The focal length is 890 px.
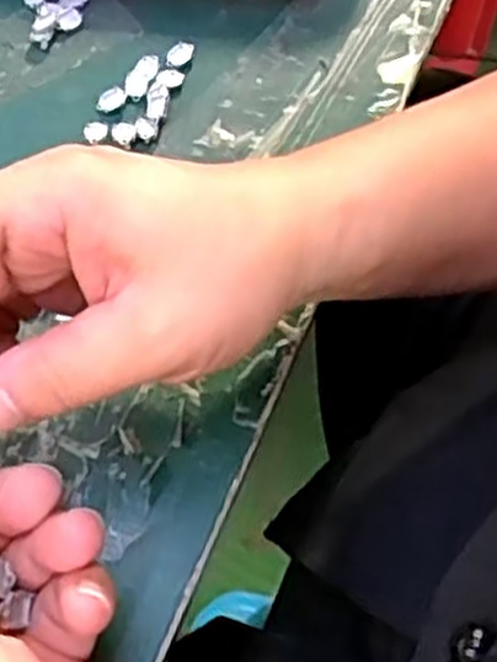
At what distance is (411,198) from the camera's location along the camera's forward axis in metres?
0.256

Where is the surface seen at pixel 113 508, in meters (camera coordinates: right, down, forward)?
(-0.042, 0.053, 0.288)

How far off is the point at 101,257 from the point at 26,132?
0.143 metres

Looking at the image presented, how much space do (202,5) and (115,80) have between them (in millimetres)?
56

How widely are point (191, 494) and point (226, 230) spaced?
0.102 meters

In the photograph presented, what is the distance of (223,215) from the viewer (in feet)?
0.752

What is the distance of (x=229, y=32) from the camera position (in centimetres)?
37.3

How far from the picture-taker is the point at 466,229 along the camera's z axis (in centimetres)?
27.1

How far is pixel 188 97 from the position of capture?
357 mm

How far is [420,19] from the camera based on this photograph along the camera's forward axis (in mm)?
381

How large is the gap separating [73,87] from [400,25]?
14.4cm

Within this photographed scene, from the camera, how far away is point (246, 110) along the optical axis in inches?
14.02

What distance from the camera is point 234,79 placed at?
0.362 m

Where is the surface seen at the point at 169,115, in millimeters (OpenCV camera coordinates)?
(-32, -87, 351)

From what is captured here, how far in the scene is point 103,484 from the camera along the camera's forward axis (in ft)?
0.952

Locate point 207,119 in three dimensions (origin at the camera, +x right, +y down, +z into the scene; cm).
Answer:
(-1.6, -8.5, 35.3)
